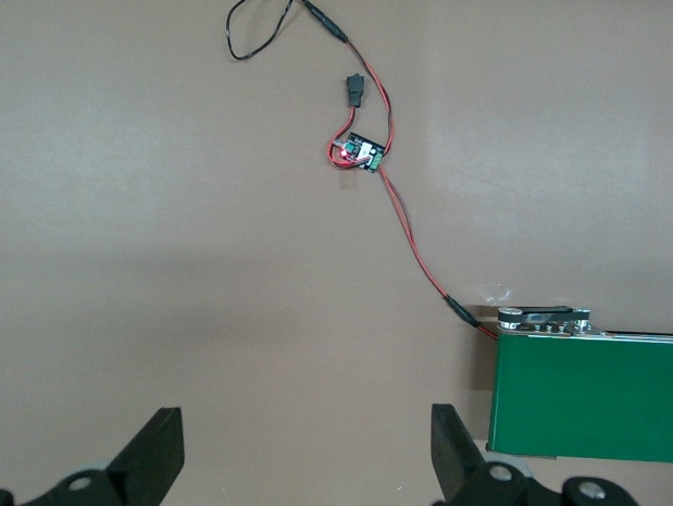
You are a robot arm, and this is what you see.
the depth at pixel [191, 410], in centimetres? Somewhere near 58.4 cm.
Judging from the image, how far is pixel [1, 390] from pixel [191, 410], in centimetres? Roughly 27.1 cm in a straight line.
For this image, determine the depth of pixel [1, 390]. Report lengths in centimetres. Pixel [1, 390] sits about 58.6 cm away.
